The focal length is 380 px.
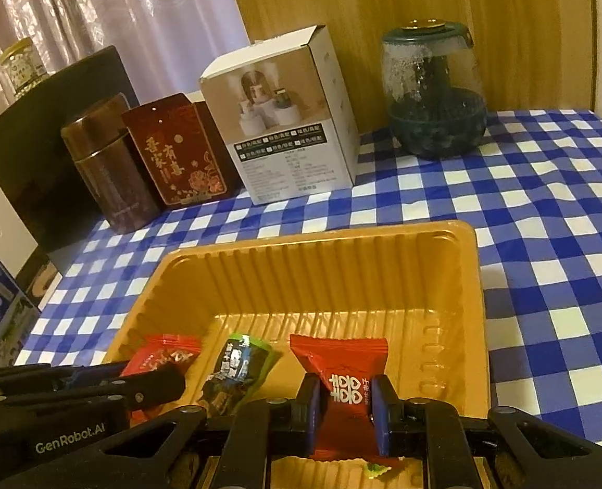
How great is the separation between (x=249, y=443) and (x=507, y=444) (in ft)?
0.176

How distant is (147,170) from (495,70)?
519 mm

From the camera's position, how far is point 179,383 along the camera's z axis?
19.4cm

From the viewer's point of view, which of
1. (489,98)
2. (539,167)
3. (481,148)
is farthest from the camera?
(489,98)

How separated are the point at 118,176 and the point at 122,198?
0.109ft

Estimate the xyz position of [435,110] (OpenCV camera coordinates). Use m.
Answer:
(0.149, -0.158, 0.412)

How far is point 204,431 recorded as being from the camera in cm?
8.0

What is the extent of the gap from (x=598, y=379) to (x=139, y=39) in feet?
5.370

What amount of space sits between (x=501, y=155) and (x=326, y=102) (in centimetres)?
22.6

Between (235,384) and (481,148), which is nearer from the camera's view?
(235,384)

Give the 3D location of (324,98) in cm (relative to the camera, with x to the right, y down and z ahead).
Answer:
(2.2, -15.7, 39.7)

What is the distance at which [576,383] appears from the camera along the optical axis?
200mm

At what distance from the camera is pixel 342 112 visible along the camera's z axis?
1.511ft

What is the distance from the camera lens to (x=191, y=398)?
0.298 m

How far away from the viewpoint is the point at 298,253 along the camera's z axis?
30.6cm

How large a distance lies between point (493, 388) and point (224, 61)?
432mm

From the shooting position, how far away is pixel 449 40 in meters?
0.364

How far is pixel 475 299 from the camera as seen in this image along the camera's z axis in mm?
206

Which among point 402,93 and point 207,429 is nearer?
point 207,429

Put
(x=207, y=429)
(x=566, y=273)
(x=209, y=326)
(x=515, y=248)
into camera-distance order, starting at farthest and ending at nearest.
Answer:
(x=209, y=326) > (x=515, y=248) > (x=566, y=273) > (x=207, y=429)

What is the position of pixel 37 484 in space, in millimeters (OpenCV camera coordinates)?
(-50, 40, 48)

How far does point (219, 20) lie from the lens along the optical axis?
1217mm

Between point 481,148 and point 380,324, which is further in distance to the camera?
point 481,148
